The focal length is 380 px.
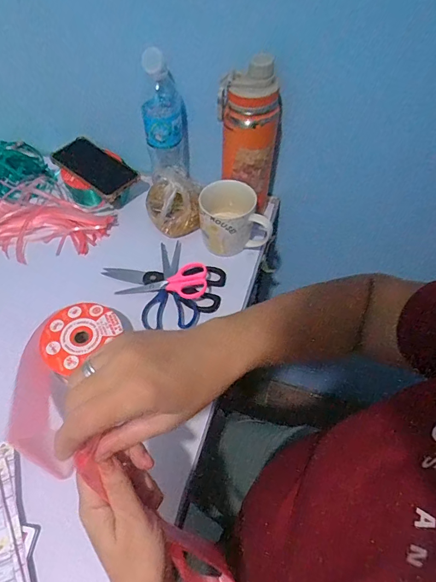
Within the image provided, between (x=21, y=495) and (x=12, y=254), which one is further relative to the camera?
(x=12, y=254)

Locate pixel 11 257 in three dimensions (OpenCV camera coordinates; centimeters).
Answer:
(-35.2, -5.5, 63.2)

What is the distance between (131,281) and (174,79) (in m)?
0.302

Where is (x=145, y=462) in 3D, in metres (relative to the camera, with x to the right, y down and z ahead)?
(-0.061, 0.144, 0.301)

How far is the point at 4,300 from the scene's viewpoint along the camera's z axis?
586 millimetres

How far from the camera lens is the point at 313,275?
0.880 metres

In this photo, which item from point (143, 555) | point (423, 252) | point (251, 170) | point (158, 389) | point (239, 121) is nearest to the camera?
point (158, 389)

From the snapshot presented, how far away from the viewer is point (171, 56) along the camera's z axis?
22.18 inches

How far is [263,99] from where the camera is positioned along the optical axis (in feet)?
1.762

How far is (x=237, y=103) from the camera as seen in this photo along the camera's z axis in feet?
1.793

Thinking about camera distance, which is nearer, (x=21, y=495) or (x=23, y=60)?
(x=21, y=495)

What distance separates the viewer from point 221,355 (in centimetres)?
27.8

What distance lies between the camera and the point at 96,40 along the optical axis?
587 mm

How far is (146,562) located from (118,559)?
2.2 centimetres

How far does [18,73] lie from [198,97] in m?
0.340

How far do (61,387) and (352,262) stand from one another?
24.56 inches

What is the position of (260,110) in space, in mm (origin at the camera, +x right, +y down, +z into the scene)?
(52, -233, 543)

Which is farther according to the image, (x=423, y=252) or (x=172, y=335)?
(x=423, y=252)

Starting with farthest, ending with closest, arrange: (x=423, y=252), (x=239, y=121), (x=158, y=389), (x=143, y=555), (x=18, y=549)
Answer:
1. (x=423, y=252)
2. (x=239, y=121)
3. (x=18, y=549)
4. (x=143, y=555)
5. (x=158, y=389)

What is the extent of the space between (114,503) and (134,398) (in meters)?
0.108

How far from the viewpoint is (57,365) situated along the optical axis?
47.0 cm

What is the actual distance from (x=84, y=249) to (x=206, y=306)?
0.802 ft

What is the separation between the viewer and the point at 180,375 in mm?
250
